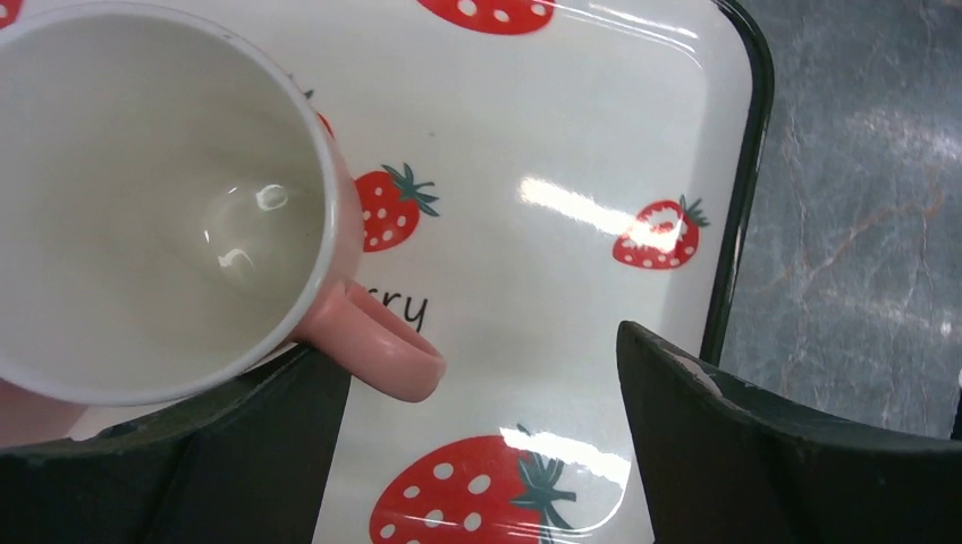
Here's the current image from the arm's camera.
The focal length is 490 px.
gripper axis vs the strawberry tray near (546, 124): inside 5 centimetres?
yes
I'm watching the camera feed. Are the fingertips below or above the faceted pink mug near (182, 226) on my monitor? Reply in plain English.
In the image, the fingertips are below the faceted pink mug near (182, 226).
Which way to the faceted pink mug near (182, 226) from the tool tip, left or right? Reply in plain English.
To bring the tool in line with the faceted pink mug near (182, 226), nudge it left.
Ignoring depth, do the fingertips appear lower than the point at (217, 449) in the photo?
No.
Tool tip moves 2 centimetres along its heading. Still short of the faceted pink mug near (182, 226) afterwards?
yes
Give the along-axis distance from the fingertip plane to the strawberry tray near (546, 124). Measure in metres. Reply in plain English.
Ignoring sideways offset, the strawberry tray near (546, 124) is ahead of the fingertips along the gripper's axis by 0.104 metres.
